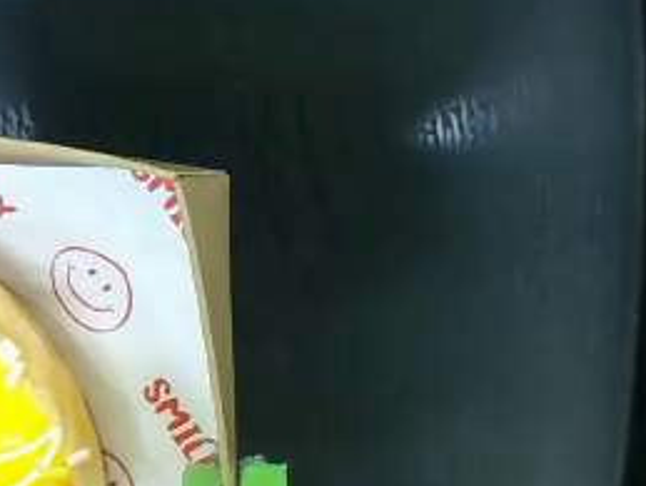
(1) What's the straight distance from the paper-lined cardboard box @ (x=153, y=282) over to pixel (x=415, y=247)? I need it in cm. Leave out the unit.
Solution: 15.2
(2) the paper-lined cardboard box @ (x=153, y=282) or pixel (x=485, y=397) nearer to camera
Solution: paper-lined cardboard box @ (x=153, y=282)
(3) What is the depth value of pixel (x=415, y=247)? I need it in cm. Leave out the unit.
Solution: 27.9
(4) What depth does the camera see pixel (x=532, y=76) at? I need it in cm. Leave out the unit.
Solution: 26.3
